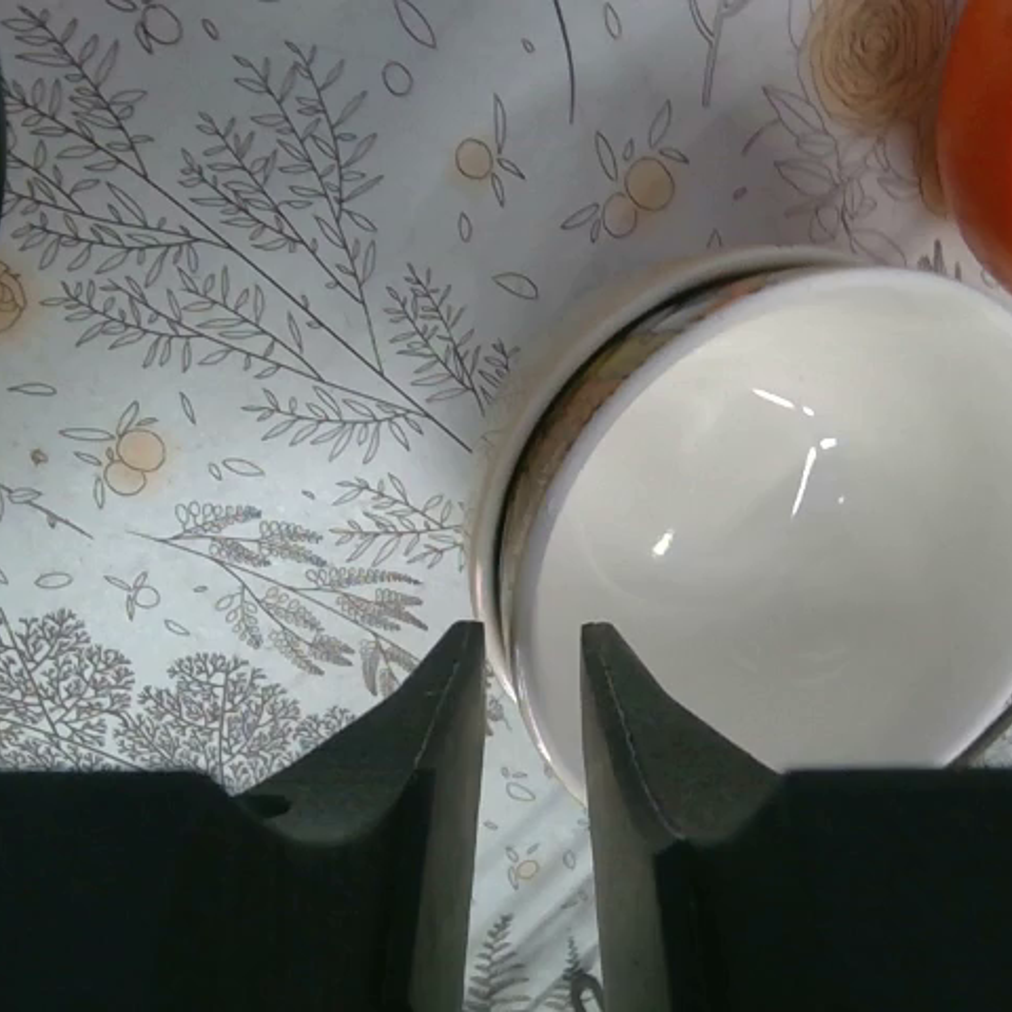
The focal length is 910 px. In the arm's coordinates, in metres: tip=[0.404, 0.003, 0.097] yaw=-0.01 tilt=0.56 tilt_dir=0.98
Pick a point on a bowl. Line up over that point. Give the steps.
Bowl: at (804, 507)
Spot straight below the gripper: (537, 629)
Gap right in the image ≈ 0.078 m
Gap up in the image ≈ -0.005 m (as if seen from straight overhead; perspective puts the point's pixel above the landing spot)
Image right, in the arm's axes = (cos(yaw), sin(yaw)) = (cos(-0.01), sin(-0.01)) = (1.000, -0.010)
Image up, in the arm's axes = (-sin(yaw), cos(yaw)) = (0.010, 1.000)
Move = gap right · image right + gap up · image up = 0.078 · (1.000, -0.010) + (-0.005) · (0.010, 1.000) = (0.078, -0.006) m
New position = tip + move = (0.404, 0.003) + (0.078, -0.006) = (0.482, -0.003) m
Distance to move = √(0.078² + (-0.006)²) = 0.078 m
Lined up before the move (within 0.02 m)? 0.078 ≥ 0.02, so no
